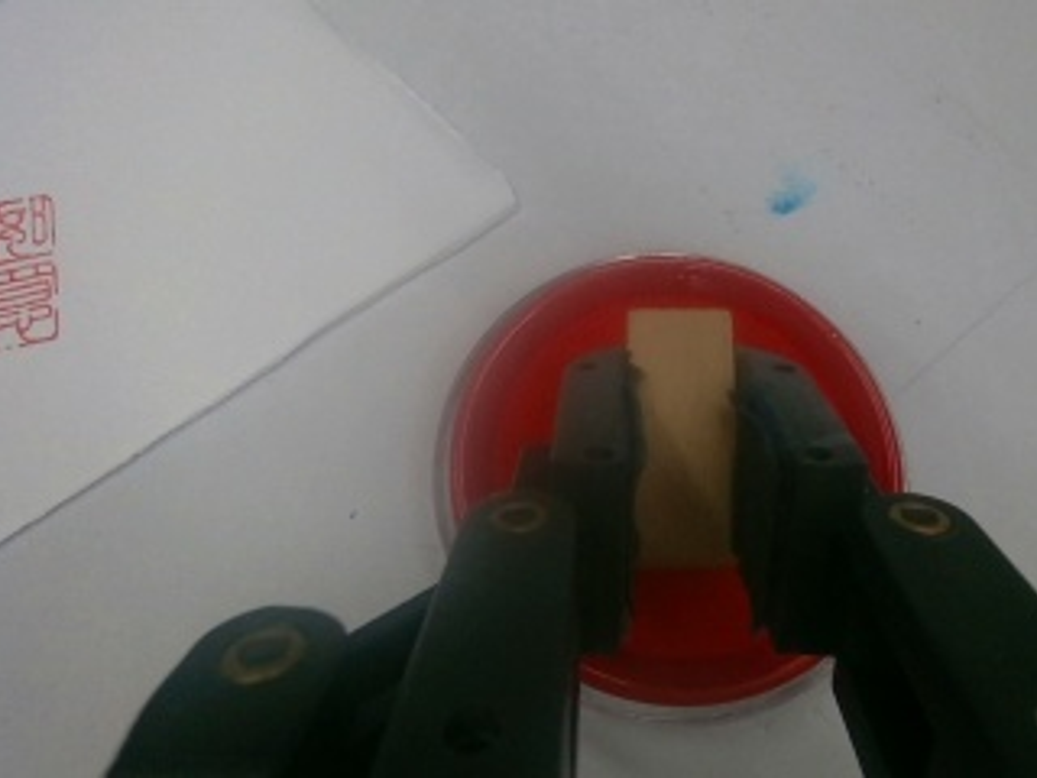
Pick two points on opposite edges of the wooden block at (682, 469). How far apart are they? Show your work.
True size ≈ 3.5 cm
Edge pixels: (682, 309), (682, 565)
Size in pixels = 565 - 309 = 256 px
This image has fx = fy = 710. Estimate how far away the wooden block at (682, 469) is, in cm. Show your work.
Depth = focal length * true size / size in pixels = 710 * 3.5 / 256 = 9.7 cm
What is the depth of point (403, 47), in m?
0.16
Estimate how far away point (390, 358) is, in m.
0.13
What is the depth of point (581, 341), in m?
0.13
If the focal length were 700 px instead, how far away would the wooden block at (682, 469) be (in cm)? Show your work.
Depth = focal length * true size / size in pixels = 700 * 3.5 / 256 = 9.6 cm
